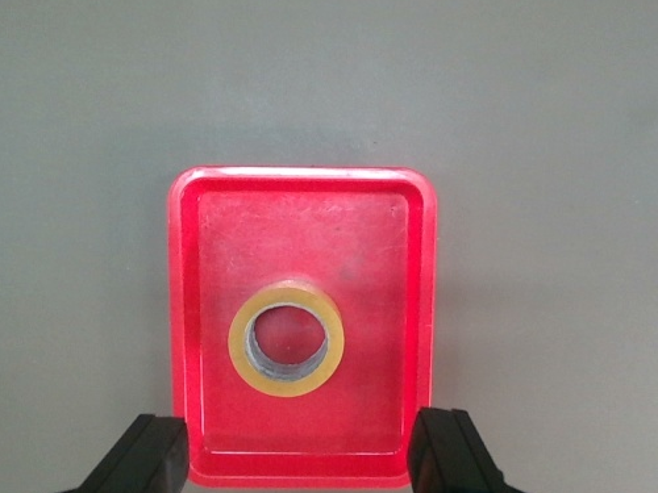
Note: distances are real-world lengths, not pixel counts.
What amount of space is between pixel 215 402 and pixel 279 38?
0.39 m

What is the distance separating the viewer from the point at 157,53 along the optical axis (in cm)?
52.0

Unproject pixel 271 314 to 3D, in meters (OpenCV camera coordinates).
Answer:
(-0.060, 0.073, 0.537)

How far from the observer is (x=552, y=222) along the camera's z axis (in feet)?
1.74

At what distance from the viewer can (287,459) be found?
1.783 ft

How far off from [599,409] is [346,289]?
1.010 ft

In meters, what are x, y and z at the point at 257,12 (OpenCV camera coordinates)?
(-0.072, -0.235, 0.516)

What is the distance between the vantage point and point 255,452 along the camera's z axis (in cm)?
54.8

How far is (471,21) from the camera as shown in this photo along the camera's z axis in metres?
0.51

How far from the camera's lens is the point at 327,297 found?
20.37 inches

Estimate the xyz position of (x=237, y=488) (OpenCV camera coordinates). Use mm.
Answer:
(-96, 253, 524)

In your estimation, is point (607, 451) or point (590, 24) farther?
point (607, 451)

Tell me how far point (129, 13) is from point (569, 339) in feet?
1.86

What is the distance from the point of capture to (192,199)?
20.31 inches

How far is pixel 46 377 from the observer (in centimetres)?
54.9

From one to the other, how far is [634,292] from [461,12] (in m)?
0.34

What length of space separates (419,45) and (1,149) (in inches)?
17.37

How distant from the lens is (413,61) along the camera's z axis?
51.8 cm

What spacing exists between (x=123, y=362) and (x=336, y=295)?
242 millimetres
